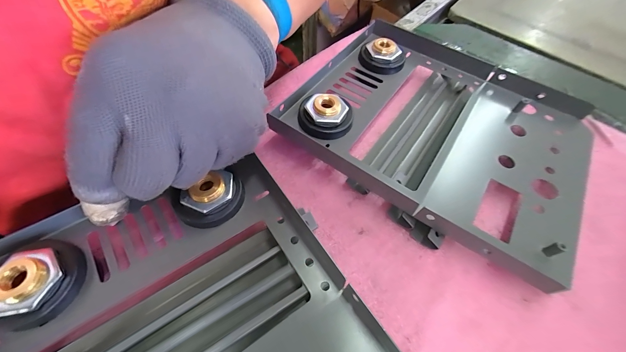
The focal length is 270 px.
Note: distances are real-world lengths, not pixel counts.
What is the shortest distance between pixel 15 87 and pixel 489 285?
9.68 inches

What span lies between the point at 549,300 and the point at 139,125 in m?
0.216

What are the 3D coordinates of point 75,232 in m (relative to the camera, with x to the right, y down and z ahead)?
(-0.125, 0.030, 0.143)

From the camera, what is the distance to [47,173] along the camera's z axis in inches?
5.69

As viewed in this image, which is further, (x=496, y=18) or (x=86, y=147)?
(x=496, y=18)

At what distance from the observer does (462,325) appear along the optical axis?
0.141 m

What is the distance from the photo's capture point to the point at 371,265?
0.508ft

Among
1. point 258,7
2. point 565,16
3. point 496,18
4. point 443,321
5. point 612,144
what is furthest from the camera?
point 565,16

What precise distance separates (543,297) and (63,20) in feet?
0.872

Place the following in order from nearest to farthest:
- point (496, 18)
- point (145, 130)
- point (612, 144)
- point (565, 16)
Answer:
point (145, 130), point (612, 144), point (496, 18), point (565, 16)

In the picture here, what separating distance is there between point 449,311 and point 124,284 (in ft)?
0.559

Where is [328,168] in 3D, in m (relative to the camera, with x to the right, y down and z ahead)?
(0.011, -0.006, 0.188)

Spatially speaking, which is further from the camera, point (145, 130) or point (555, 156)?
point (555, 156)

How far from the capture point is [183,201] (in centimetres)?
14.5

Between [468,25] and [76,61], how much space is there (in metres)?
0.374

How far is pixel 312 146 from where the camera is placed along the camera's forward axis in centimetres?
17.0

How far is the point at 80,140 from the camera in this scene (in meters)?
0.107

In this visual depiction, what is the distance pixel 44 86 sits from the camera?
120 mm

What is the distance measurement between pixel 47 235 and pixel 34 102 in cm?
6.7

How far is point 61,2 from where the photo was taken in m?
0.112

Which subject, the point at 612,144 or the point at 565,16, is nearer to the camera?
the point at 612,144

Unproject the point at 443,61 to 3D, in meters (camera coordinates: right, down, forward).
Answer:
(0.113, -0.098, 0.234)

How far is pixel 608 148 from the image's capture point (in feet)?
0.681
